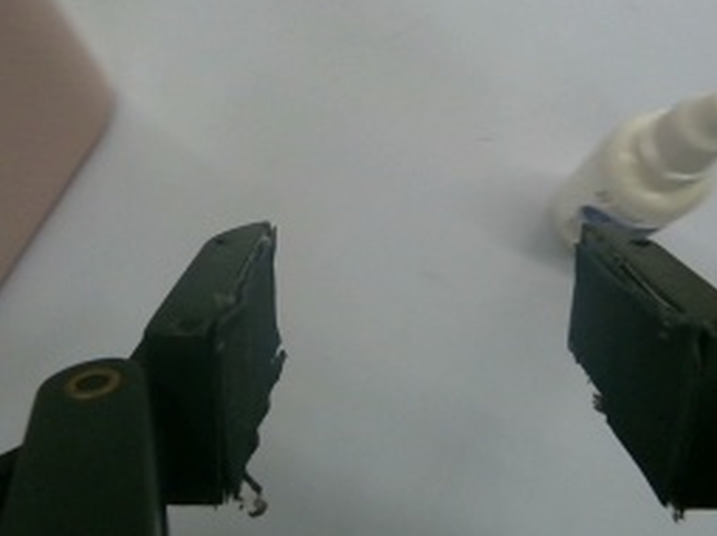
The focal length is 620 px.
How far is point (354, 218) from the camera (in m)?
0.210
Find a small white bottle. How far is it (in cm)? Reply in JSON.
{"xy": [639, 184], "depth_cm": 16.0}
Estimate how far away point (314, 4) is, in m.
0.234
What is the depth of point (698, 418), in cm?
7.1
